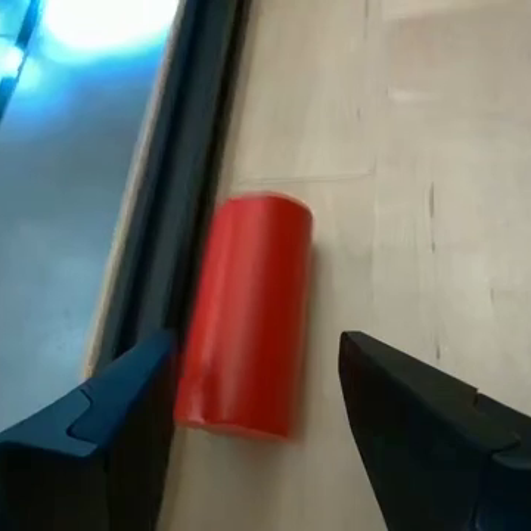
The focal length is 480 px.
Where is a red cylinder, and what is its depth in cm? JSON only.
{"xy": [236, 396], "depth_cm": 11.2}
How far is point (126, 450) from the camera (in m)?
0.069
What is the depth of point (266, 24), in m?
0.188
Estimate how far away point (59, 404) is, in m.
0.070
